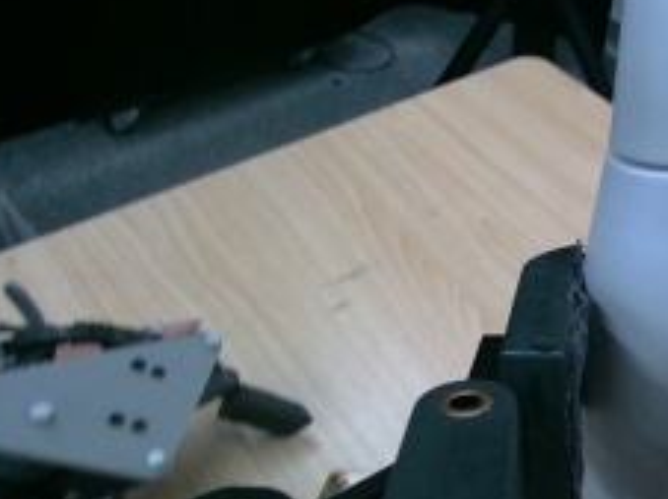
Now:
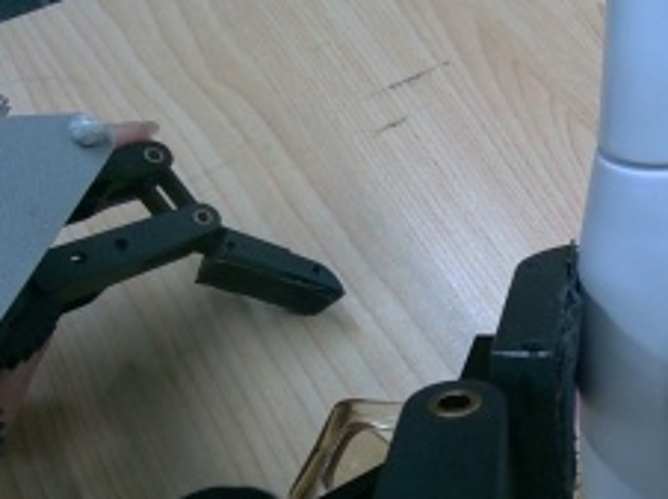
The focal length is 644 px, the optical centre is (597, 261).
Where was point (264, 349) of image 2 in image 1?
[255, 463]
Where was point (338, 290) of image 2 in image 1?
[308, 420]
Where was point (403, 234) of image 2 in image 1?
[349, 381]
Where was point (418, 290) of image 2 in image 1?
[359, 418]
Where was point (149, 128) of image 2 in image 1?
[198, 323]
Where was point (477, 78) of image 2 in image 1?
[399, 272]
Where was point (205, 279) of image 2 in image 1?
[224, 415]
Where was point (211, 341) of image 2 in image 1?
[217, 458]
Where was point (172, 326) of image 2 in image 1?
[189, 449]
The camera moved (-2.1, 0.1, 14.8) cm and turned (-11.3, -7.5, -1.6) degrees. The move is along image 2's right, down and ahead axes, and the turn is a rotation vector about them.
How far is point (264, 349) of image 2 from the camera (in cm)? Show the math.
Match in image 1: (255, 463)
Lens distortion: small
Corrected for the turn = (255, 463) rotated by (11.3, 7.5, 1.6) degrees = (364, 315)
Disparity in x = 364 - 264 = 100 px
Pixels from centre = 364 - 597 = -233 px
Depth = (focal length * move right - pixels from centre * move ahead) / disparity = (644 * (-2.1) - (-233) * 14.8) / 100 = (-1352.4 - (-3448.4)) / 100 = 2096 / 100 = 21.0 cm
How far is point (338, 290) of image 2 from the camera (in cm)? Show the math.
Match in image 1: (308, 420)
Lens distortion: small
Corrected for the turn = (308, 420) rotated by (11.3, 7.5, 1.6) degrees = (408, 279)
Disparity in x = 408 - 338 = 70 px
Pixels from centre = 408 - 597 = -189 px
Depth = (focal length * move right - pixels from centre * move ahead) / disparity = (644 * (-2.1) - (-189) * 14.8) / 70 = (-1352.4 - (-2797.2)) / 70 = 1444.8 / 70 = 20.6 cm
